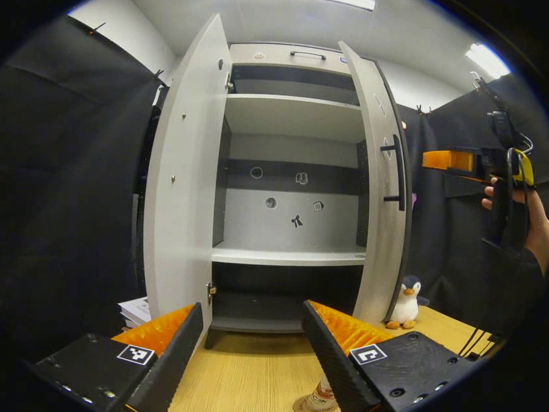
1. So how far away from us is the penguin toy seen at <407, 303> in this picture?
53.8 cm
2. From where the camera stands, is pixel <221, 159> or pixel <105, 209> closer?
Pixel <221, 159>
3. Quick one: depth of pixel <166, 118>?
18.7 cm
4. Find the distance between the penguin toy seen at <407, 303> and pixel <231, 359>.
60.2 cm
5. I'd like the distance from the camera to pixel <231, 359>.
38.7 cm
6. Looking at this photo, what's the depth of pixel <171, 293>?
20.8 cm
